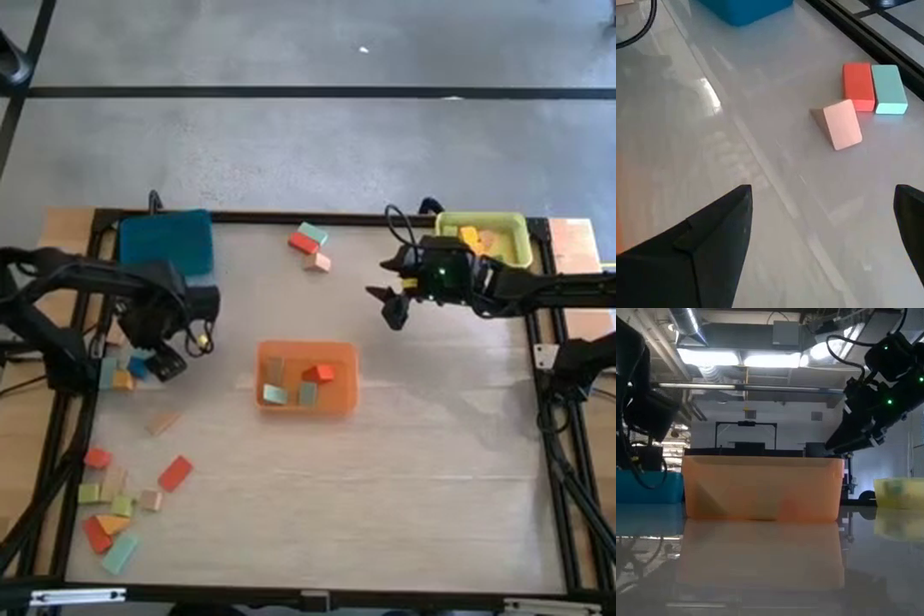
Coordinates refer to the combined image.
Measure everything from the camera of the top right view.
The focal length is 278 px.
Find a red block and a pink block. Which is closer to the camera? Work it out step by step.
Red block: pixel (857, 86), depth ≈ 28.7 cm
Pink block: pixel (844, 126), depth ≈ 25.7 cm
Comparison: 25.7 < 28.7
Answer: pink block
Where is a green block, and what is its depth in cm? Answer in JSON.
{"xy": [889, 88], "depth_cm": 28.3}
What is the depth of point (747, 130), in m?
0.278
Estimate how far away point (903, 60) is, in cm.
31.1
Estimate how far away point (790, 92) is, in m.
0.307
